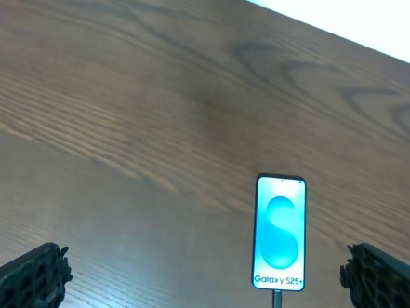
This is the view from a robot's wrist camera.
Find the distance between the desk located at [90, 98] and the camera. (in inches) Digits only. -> 17.9
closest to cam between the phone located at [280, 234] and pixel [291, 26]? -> phone located at [280, 234]
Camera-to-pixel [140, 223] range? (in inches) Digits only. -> 16.7
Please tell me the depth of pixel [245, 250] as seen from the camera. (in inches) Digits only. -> 16.9
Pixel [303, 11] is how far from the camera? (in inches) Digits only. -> 20.0
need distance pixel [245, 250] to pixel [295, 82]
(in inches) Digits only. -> 11.0
